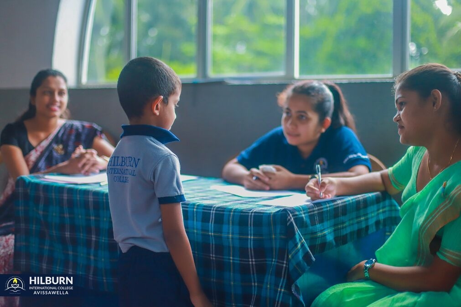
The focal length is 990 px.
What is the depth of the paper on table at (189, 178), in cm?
337.0
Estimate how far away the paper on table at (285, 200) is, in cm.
276.1
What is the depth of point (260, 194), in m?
2.98
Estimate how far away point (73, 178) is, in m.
3.26
